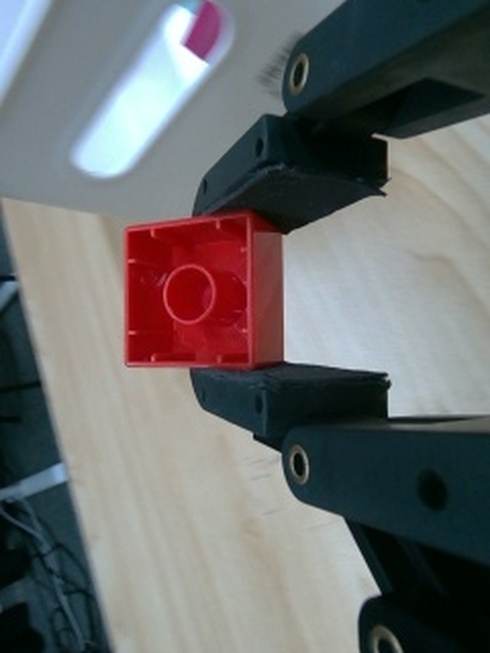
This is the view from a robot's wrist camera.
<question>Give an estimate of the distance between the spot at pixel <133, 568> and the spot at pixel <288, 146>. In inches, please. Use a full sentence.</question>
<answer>As the crow flies, the spot at pixel <133, 568> to the spot at pixel <288, 146> is 13.8 inches.</answer>
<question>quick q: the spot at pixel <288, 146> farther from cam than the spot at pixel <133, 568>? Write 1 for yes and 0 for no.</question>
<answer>0</answer>
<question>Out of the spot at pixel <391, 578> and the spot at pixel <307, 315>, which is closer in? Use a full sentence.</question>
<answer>Depth-wise, of the spot at pixel <391, 578> and the spot at pixel <307, 315>, the nearer is the spot at pixel <391, 578>.</answer>
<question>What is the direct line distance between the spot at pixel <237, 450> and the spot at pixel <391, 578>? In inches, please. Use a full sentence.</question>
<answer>The real-world distance between the spot at pixel <237, 450> and the spot at pixel <391, 578> is approximately 8.3 inches.</answer>
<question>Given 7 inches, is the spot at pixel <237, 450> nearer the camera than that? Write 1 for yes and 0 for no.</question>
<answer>0</answer>
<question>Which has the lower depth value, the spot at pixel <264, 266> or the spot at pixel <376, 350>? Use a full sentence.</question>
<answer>Out of the spot at pixel <264, 266> and the spot at pixel <376, 350>, closest to the camera is the spot at pixel <264, 266>.</answer>
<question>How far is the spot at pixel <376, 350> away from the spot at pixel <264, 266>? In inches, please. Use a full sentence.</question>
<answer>The actual distance between the spot at pixel <376, 350> and the spot at pixel <264, 266> is close to 5.2 inches.</answer>
